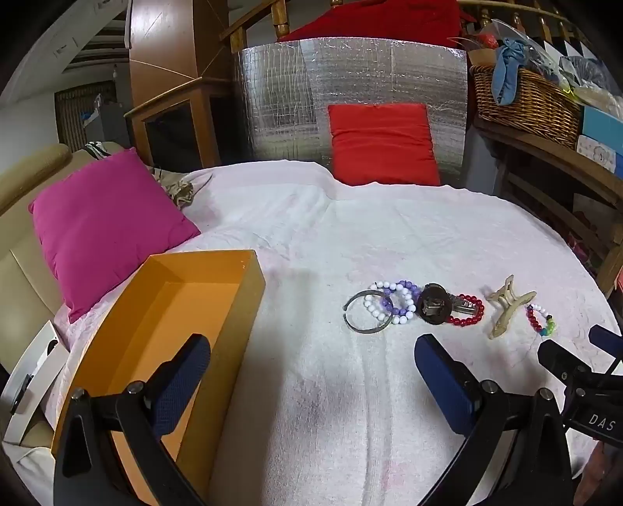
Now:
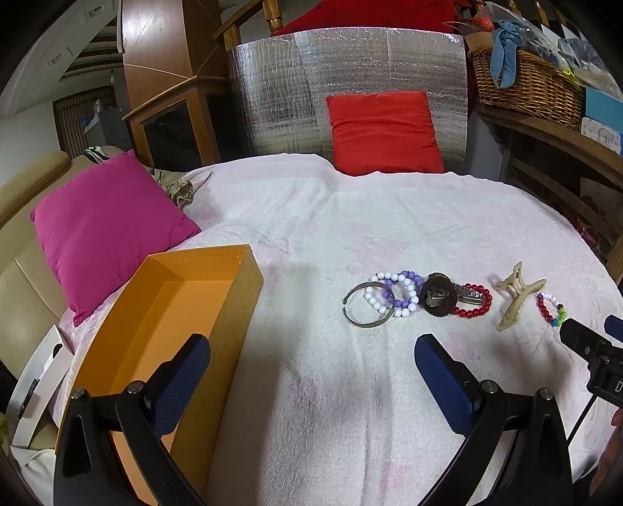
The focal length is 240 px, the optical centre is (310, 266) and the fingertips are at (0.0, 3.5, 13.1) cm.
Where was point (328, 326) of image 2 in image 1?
[329, 331]
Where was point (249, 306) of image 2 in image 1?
[252, 309]
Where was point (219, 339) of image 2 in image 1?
[224, 342]
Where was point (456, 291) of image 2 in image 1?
[451, 301]
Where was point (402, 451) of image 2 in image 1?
[400, 450]
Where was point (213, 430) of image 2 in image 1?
[217, 430]
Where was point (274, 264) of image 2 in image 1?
[275, 270]
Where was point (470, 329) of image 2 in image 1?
[463, 337]
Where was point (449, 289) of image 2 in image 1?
[444, 299]
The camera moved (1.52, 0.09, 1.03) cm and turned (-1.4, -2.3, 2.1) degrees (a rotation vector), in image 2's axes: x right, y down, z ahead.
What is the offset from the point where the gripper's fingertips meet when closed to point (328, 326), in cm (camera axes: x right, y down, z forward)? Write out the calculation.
Same point in image 1: (329, 331)
Lens distortion: small
Corrected for the turn = (329, 331) rotated by (1.4, 2.3, -2.1) degrees = (341, 324)
Disparity in x = 341 - 328 = 13 px
Pixels from centre = 341 - 310 = 31 px
Depth = (focal length · move right - pixels from centre · move ahead) / disparity = (240 · 1.52 - 31 · 1.03) / 13 = (364.8 - 31.93) / 13 = 332.87 / 13 = 25.6 cm
Right of the camera = (x - centre x) · depth / focal length = (328 - 310) · 25.6 / 240 = 1.9 cm
Down from the camera = (y - centre y) · depth / focal length = (326 - 266) · 25.6 / 240 = 6.4 cm
Offset = (right, down, depth) - fingertips = (1.9, 6.4, 25.6) - (0.0, 3.5, 13.1) = (1.9, 2.9, 12.5) cm
Between the fingers? no
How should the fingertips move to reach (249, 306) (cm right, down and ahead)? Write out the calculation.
Same point in image 1: (252, 309)
Lens distortion: small
Corrected for the turn = (252, 309) rotated by (1.4, 2.3, -2.1) degrees = (264, 305)
Disparity in x = 264 - 249 = 15 px
Pixels from centre = 264 - 310 = -46 px
Depth = (focal length · move right - pixels from centre · move ahead) / disparity = (240 · 1.52 - (-46) · 1.03) / 15 = (364.8 - (-47.38)) / 15 = 412.18 / 15 = 27.5 cm
Right of the camera ≈ -7.3 cm
Down from the camera ≈ 4.7 cm
Offset = (right, down, depth) - fingertips = (-7.3, 4.7, 27.5) - (0.0, 3.5, 13.1) = (-7.3, 1.2, 14.4) cm
Between the fingers? no
